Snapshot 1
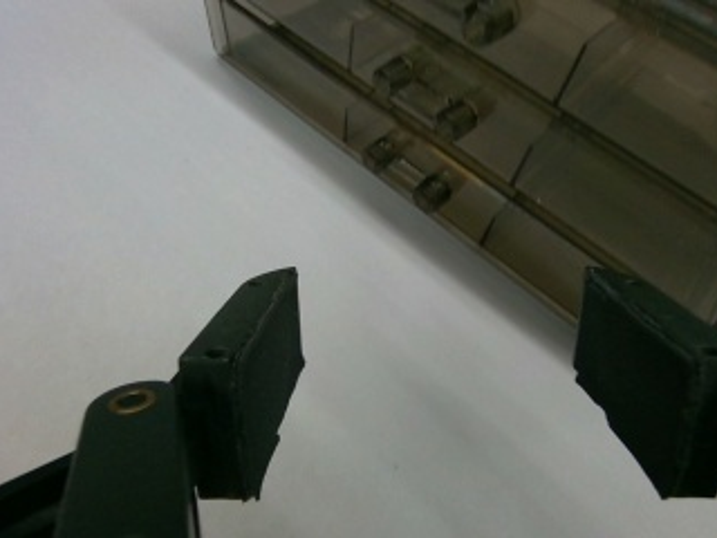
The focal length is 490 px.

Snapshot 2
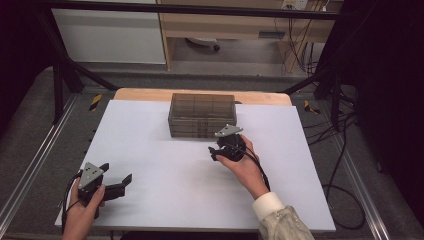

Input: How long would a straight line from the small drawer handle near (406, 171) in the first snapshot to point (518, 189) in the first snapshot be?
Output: Around 0.046 meters.
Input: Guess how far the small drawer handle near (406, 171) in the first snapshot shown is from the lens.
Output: Around 0.181 meters.
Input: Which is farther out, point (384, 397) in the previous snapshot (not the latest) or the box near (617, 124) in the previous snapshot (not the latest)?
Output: Point (384, 397) in the previous snapshot (not the latest).
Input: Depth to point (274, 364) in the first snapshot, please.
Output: Around 0.082 meters.
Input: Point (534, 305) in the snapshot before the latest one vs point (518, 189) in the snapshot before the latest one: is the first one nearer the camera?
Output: No.
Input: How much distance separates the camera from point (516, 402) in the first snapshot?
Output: Around 0.156 meters.
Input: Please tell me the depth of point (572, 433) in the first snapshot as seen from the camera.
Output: Around 0.152 meters.
